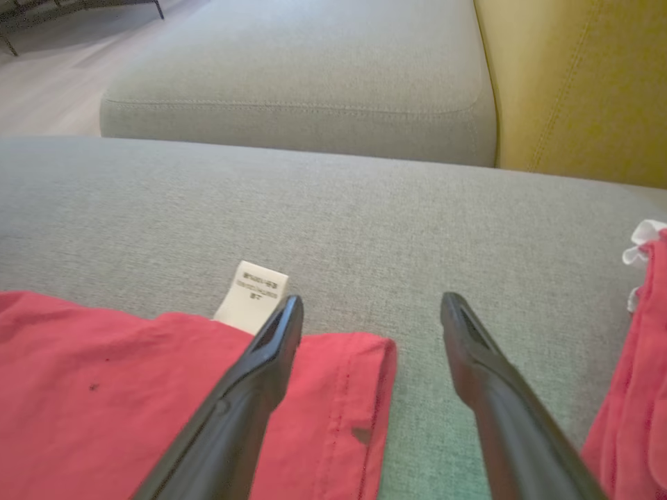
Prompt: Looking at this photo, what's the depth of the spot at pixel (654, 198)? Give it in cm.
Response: 24.2 cm

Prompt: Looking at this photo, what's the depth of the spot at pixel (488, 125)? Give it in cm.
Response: 42.9 cm

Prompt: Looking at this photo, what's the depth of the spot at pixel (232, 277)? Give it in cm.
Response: 19.2 cm

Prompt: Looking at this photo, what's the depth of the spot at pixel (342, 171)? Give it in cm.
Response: 27.4 cm

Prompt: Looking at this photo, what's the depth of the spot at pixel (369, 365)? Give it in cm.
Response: 13.4 cm

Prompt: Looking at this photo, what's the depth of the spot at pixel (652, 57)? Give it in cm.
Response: 26.9 cm

